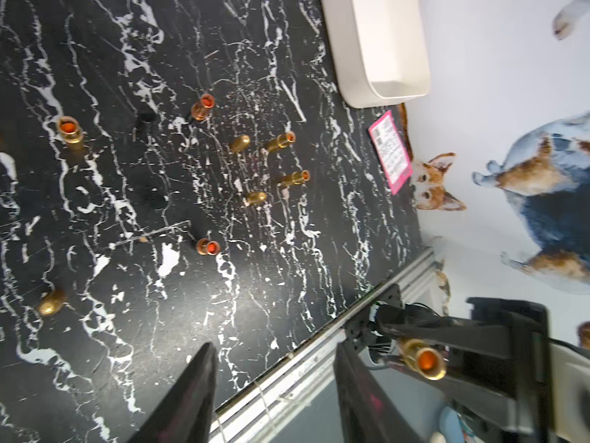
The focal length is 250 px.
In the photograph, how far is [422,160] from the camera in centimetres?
71.1

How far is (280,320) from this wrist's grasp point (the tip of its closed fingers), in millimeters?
353

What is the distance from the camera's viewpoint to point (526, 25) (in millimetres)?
499

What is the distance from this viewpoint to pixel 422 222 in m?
0.760

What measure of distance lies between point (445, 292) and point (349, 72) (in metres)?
0.641

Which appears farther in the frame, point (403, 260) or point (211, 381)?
point (403, 260)

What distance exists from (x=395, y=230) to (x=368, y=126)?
251mm

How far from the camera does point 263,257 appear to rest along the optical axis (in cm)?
41.2

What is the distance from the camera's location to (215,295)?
1.189 feet

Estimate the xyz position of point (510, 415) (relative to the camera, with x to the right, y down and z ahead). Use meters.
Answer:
(0.141, 0.119, 0.174)

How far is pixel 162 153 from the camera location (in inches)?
12.66

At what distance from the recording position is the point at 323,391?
0.484 metres

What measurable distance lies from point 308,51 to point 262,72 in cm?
12.4

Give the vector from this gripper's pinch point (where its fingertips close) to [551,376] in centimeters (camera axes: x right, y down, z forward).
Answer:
(18.2, 5.1, 8.8)

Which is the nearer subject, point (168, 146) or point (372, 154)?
point (168, 146)

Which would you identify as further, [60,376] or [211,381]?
[60,376]

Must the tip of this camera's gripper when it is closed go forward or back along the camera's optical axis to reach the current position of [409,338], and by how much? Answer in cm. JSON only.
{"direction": "forward", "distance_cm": 10.2}

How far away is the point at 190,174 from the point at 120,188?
8.8cm

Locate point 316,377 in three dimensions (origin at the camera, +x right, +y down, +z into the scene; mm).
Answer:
(38, 274, 474)

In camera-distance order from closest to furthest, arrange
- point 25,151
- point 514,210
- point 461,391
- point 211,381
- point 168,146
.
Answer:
point 211,381, point 461,391, point 25,151, point 168,146, point 514,210

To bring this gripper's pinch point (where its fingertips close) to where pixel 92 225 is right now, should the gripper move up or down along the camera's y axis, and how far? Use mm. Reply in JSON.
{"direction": "up", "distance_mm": 45}

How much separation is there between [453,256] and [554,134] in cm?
32.9

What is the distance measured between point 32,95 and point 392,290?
692 mm

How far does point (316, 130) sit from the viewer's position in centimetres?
48.9

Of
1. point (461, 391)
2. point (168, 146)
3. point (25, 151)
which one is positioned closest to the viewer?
point (461, 391)

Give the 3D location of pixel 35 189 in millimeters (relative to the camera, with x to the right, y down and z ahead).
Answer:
(-277, -31, 246)

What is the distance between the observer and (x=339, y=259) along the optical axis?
521 millimetres
